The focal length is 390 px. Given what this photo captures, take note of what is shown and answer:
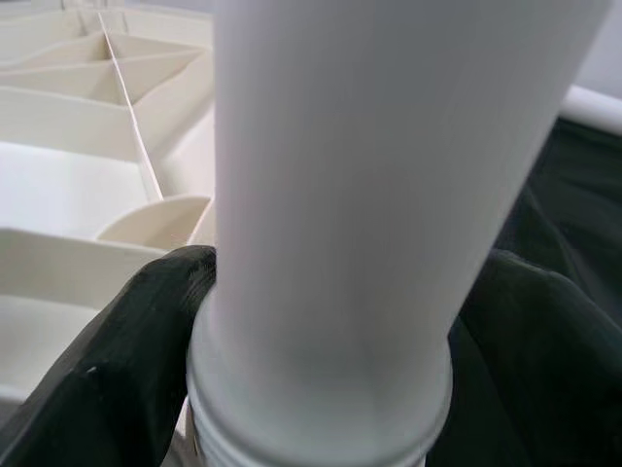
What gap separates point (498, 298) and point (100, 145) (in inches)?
8.57

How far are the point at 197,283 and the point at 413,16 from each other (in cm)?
5.4

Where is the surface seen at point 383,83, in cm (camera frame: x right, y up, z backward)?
(0.9, 1.9, -5.0)

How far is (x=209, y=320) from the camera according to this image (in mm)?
67

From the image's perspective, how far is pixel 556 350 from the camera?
0.206ft

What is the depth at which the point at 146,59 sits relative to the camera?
26.8 cm

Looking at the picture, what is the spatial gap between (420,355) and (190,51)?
0.30 m

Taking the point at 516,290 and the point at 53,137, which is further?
the point at 53,137

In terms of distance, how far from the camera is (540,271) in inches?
2.79

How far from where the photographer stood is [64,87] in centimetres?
23.4

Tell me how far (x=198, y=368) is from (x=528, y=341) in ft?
0.18

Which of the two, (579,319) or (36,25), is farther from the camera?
(36,25)

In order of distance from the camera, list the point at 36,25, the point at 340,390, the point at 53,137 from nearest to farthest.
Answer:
1. the point at 340,390
2. the point at 53,137
3. the point at 36,25

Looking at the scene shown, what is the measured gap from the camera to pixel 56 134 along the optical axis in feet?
0.70

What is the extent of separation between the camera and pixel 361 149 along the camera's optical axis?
0.05 m

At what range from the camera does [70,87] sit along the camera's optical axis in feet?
0.78

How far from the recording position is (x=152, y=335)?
60 millimetres

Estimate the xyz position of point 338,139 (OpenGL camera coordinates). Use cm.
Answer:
(0.4, 1.2, -5.4)

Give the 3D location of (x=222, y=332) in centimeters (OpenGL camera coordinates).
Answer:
(-1.5, -1.7, -6.5)

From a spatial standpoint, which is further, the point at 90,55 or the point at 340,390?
the point at 90,55

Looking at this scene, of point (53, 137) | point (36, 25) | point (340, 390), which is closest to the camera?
point (340, 390)

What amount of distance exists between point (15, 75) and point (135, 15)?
7.25 inches
